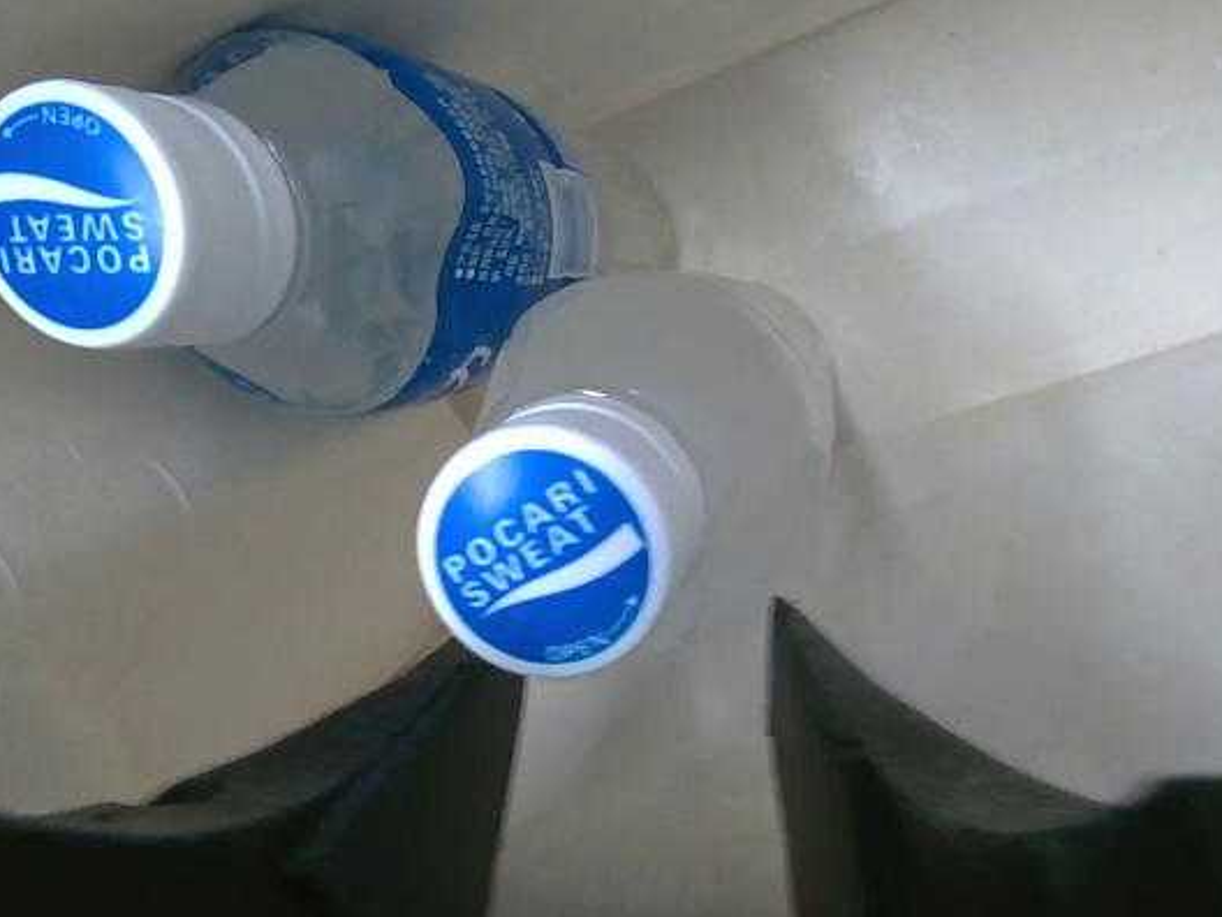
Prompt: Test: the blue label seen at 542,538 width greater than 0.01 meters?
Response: Yep

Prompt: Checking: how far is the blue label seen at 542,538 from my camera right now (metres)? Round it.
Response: 0.10

